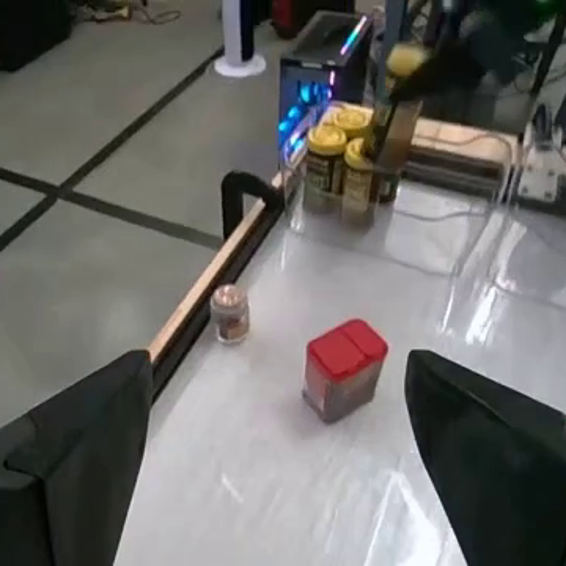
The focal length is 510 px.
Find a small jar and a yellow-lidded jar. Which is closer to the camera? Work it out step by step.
Small jar: pixel (228, 301), depth ≈ 52.9 cm
Yellow-lidded jar: pixel (326, 139), depth ≈ 62.9 cm
Comparison: 52.9 < 62.9
Closer to the camera: small jar
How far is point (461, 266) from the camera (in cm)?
62.1
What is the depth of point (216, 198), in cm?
215.4
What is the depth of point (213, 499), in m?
0.451
